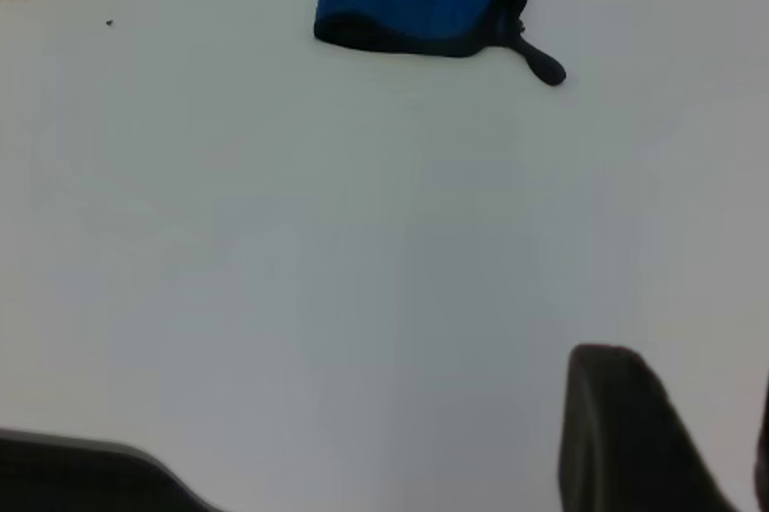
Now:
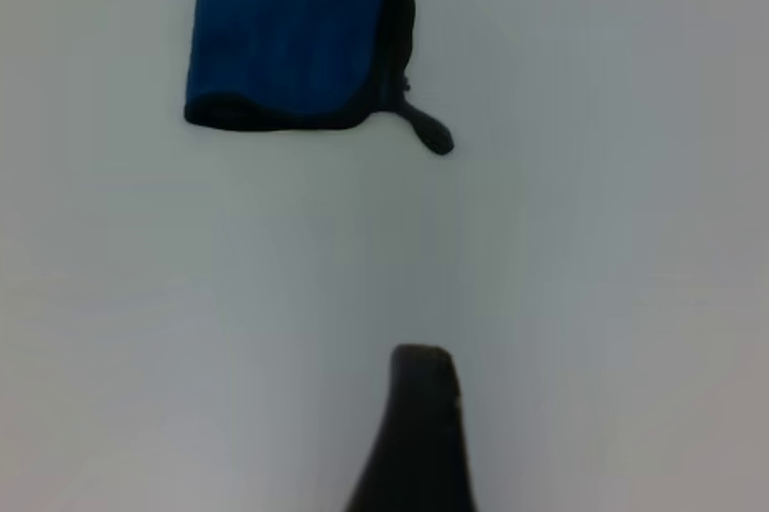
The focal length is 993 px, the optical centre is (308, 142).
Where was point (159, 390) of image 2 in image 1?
[269, 255]
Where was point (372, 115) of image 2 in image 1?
[487, 48]
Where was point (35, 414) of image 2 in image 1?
[151, 263]
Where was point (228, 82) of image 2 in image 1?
[355, 7]
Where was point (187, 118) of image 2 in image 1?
[315, 34]
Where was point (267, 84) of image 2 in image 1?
[391, 11]
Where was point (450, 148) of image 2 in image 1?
[561, 79]
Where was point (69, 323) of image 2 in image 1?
[191, 190]
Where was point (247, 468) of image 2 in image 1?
[349, 332]
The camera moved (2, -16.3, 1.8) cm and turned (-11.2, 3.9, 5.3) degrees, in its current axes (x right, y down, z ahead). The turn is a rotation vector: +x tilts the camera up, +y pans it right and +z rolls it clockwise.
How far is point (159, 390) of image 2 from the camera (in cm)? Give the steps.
Match in image 1: (269, 255)
Lens distortion: small
Corrected for the turn = (269, 255) rotated by (11.2, -3.9, -5.3) degrees = (203, 67)
Shift in y = 67 - 390 = -323 px
Pixels from centre = 67 - 142 = -75 px
Depth = (focal length * move down - pixels from centre * move ahead) / shift = (993 * (-16.3) - (-75) * 1.8) / (-323) = (-16185.9 - (-135)) / (-323) = -16050.9 / (-323) = 49.7 cm
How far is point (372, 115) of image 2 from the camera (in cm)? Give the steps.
Match in image 1: (487, 48)
Lens distortion: small
Corrected for the turn = (487, 48) rotated by (11.2, -3.9, -5.3) degrees = (405, -166)
Shift in y = -166 - 115 = -281 px
Pixels from centre = -166 - 142 = -308 px
Depth = (focal length * move down - pixels from centre * move ahead) / shift = (993 * (-16.3) - (-308) * 1.8) / (-281) = (-16185.9 - (-554.4)) / (-281) = -15631.5 / (-281) = 55.6 cm
